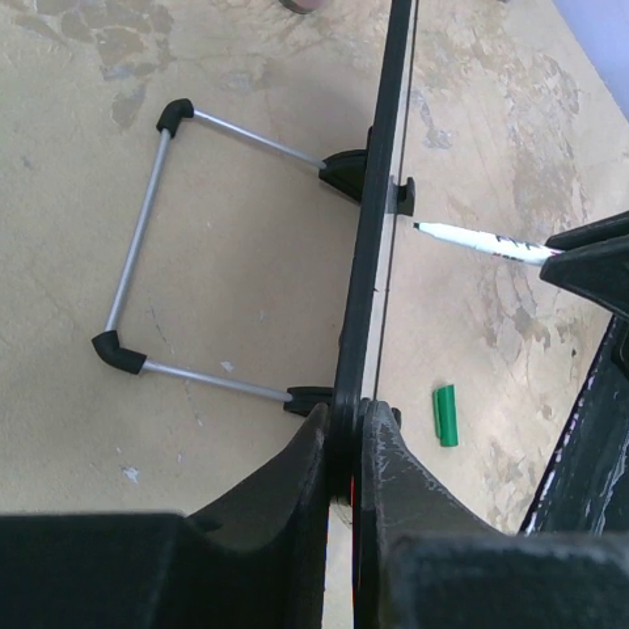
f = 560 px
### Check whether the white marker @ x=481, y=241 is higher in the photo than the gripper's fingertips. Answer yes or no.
Yes

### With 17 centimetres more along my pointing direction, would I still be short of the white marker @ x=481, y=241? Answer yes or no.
No

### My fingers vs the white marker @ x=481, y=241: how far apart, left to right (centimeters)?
Right 5.6 centimetres

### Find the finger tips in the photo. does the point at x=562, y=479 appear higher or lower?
Lower

